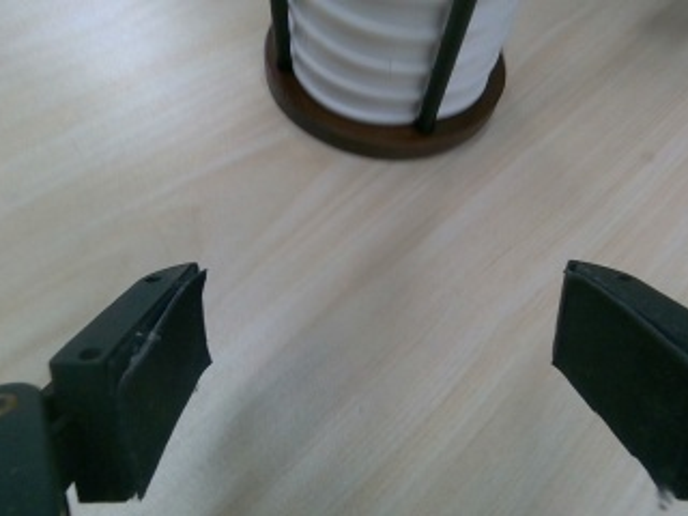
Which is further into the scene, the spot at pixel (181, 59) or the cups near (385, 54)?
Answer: spot at pixel (181, 59)
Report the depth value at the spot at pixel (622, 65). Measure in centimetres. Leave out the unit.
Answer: 24.0
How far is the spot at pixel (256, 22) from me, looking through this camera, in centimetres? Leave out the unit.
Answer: 22.4
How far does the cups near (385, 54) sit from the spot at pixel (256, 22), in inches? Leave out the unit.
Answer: 3.8
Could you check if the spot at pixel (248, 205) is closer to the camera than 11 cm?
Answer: No
